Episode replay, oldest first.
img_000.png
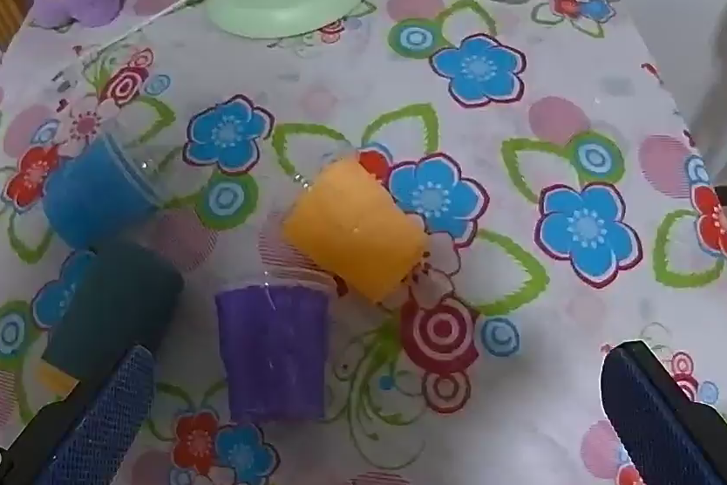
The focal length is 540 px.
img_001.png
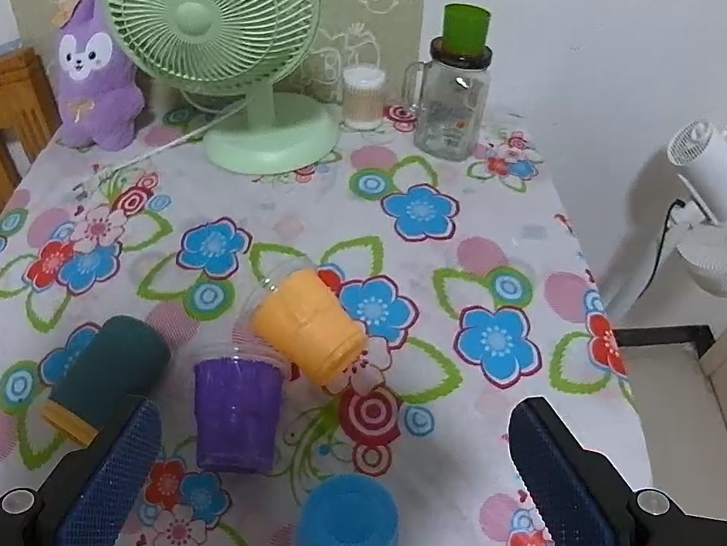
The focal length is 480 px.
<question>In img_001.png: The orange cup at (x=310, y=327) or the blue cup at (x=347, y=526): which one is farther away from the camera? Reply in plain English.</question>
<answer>The orange cup is more distant.</answer>
